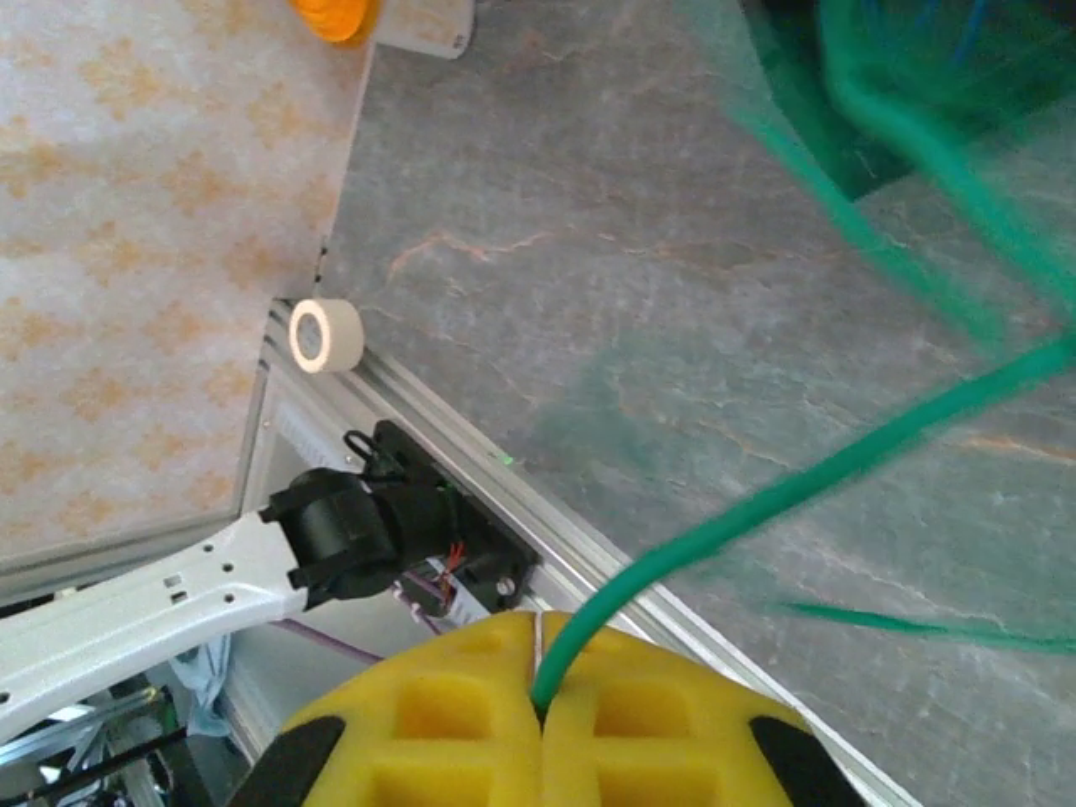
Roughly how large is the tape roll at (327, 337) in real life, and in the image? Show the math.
Actual size ≈ 6.2 cm
Opposite edges: (327, 300), (327, 370)
Apparent size = 370 − 300 = 70 px
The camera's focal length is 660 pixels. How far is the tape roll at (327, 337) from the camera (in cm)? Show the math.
Distance from the camera = focal length × actual size / apparent size = 660 × 6.2 / 70 = 58.5 cm
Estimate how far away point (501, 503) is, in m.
0.507
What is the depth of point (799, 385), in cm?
35.3
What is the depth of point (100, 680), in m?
0.350
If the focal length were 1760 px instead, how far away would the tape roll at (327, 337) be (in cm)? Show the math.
Distance from the camera = focal length × actual size / apparent size = 1760 × 6.2 / 70 = 155.9 cm
